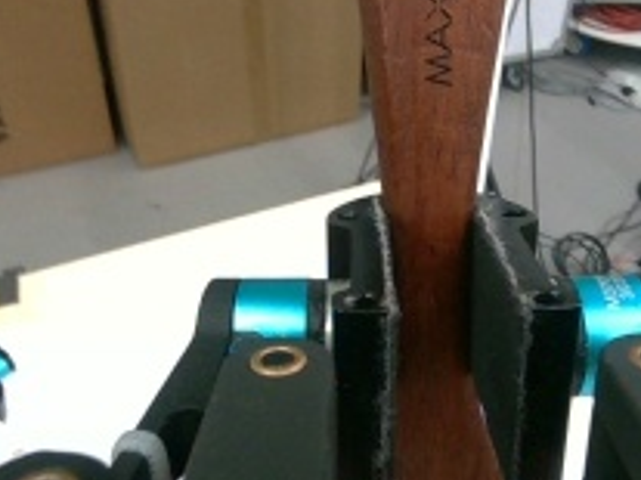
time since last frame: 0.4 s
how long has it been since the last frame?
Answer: 0.4 seconds
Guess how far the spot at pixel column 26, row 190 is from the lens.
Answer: Close to 1.91 m.
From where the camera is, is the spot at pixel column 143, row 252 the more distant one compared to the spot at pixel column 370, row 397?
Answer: Yes.
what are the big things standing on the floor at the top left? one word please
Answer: boxes
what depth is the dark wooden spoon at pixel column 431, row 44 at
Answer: Maybe 0.08 m.
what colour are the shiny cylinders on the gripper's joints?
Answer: they're a bright turquoise blue.
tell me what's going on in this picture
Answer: a black gripper is holding a dark wooden handle upright over a white table, with cardboard boxes and loose cables on the grey floor behind.
